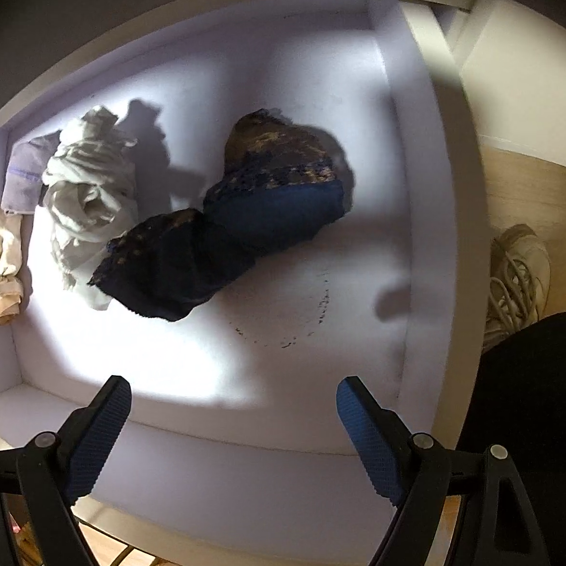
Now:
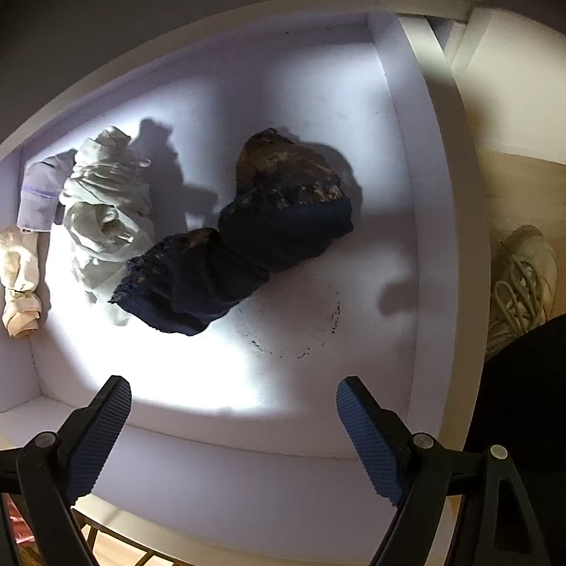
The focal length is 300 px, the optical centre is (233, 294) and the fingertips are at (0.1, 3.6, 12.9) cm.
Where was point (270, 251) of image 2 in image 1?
[257, 235]
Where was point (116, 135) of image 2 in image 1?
[103, 114]
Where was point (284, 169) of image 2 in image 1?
[274, 150]
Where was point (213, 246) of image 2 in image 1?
[198, 228]
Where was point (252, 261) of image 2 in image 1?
[238, 245]
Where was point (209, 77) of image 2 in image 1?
[202, 58]
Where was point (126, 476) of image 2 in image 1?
[110, 469]
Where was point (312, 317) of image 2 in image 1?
[299, 305]
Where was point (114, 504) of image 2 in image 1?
[99, 501]
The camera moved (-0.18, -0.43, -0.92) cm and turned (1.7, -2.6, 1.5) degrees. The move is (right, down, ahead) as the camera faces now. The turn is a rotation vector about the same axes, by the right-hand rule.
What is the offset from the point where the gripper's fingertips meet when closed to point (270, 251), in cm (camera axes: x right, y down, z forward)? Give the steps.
Same point in image 1: (257, 235)
Lens distortion: small
Corrected for the turn = (257, 235) rotated by (-1.7, 2.6, -1.5) degrees = (269, 243)
Parallax in y = 243 - 251 = -8 px, too small to triangulate
Depth ≈ 18.4 cm
Right of the camera = (x - centre x) · depth / focal length = (270 - 233) · 18.4 / 300 = 2.3 cm
Down from the camera = (y - centre y) · depth / focal length = (251 - 294) · 18.4 / 300 = -2.6 cm
From the fingertips = (right, down, depth) - fingertips = (2.3, -2.6, 18.4) - (0.1, 3.6, 12.9) = (2.2, -6.2, 5.5) cm
Between the fingers? no
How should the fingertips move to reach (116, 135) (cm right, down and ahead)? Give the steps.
Same point in image 1: (103, 114)
Lens distortion: too large to triangulate
Depth ≈ 20.3 cm
Right of the camera ≈ -9.4 cm
Down from the camera ≈ -12.8 cm
From the fingertips = (right, down, depth) - fingertips = (-9.4, -12.8, 20.3) - (0.1, 3.6, 12.9) = (-9.5, -16.4, 7.4) cm
Between the fingers? no
